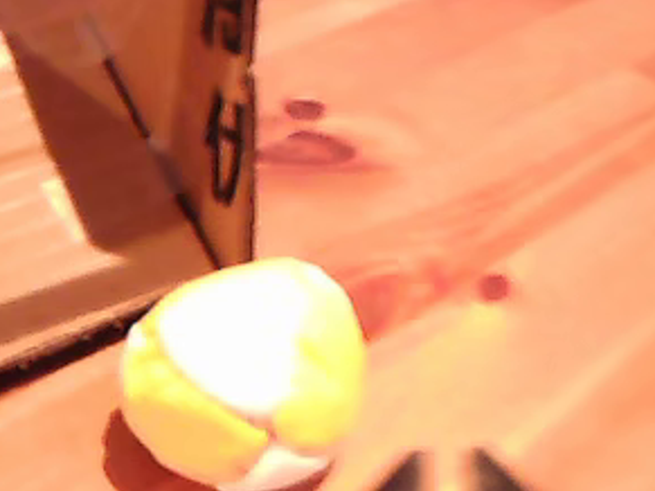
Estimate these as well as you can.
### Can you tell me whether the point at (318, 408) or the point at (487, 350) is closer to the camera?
It looks like the point at (318, 408) is nearer.

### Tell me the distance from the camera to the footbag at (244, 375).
The depth is 8.7 inches.

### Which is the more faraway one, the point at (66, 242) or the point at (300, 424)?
the point at (66, 242)

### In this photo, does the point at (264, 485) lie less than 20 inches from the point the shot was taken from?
Yep.

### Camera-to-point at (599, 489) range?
Somewhere near 10.0 inches.

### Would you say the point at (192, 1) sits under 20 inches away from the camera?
Yep.

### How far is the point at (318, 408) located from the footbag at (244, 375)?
Estimated: 0.7 inches.

